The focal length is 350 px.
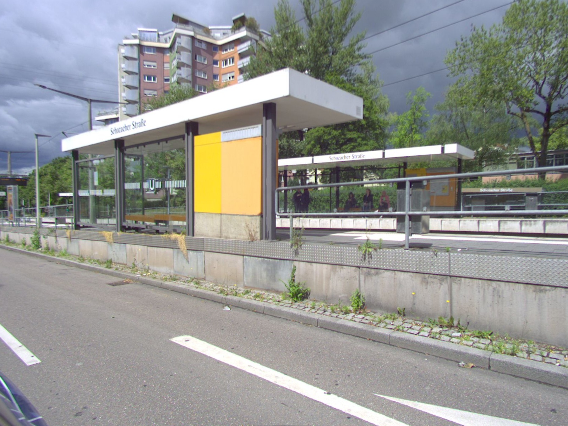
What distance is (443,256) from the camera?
4.09 meters

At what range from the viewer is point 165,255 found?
8267 millimetres

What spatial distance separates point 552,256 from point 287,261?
341 cm

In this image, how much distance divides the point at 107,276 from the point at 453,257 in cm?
815

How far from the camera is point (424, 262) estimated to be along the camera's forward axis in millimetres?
4219

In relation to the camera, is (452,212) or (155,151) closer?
(452,212)

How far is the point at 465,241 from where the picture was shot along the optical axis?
506cm

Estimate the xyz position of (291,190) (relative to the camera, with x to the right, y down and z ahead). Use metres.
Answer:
(0.13, -0.37, 5.77)

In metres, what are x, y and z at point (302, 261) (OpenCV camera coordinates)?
(0.28, 0.73, 5.48)

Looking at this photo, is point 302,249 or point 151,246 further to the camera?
point 151,246

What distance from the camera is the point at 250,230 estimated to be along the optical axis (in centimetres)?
632

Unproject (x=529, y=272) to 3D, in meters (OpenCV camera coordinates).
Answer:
(2.44, 0.57, 3.50)

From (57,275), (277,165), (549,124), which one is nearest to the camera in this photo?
(277,165)

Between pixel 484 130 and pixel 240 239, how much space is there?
35.1 metres

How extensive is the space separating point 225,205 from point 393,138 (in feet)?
154

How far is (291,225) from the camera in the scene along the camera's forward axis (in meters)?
5.74

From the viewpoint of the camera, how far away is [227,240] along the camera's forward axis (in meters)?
6.69

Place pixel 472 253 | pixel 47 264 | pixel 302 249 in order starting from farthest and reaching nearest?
pixel 47 264 → pixel 302 249 → pixel 472 253

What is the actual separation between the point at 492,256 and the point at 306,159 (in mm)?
13404

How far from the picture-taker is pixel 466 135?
33245mm

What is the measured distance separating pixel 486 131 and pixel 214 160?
33.4m

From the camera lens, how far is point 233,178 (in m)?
6.63

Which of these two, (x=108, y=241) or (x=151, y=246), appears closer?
(x=151, y=246)
